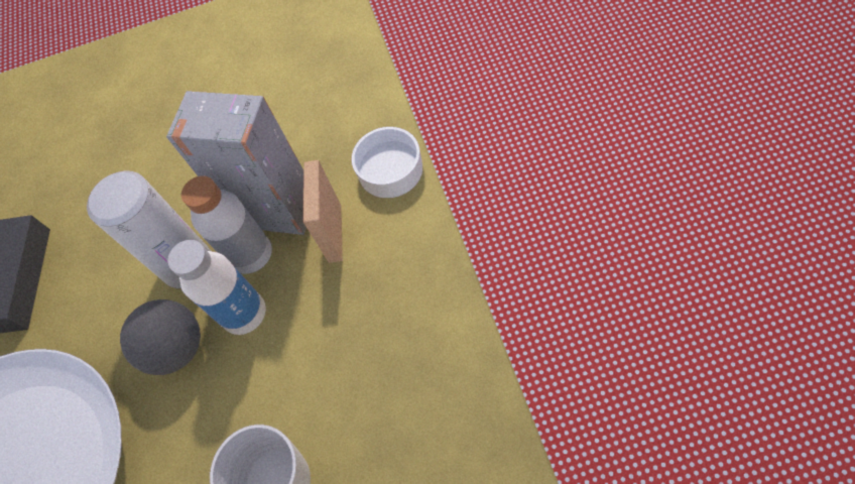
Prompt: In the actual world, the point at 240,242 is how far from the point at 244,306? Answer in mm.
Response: 59

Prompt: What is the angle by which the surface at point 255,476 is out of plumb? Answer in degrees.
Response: 89

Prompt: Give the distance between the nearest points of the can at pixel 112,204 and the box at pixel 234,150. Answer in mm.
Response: 35

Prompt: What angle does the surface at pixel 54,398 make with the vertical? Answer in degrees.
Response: 90

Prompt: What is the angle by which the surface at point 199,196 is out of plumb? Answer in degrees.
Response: 90

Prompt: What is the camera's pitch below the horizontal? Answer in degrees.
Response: 61

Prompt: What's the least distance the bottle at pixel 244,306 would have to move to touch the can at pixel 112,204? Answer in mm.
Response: 34

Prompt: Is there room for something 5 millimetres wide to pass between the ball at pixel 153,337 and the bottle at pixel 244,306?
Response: Yes.

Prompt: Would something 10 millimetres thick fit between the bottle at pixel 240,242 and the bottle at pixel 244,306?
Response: Yes.

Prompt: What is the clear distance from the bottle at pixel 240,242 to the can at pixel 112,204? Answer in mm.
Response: 14

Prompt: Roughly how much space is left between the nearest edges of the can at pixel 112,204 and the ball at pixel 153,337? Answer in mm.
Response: 27

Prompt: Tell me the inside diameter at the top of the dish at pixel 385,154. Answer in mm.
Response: 63

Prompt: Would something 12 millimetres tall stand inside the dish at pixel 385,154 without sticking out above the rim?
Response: Yes.

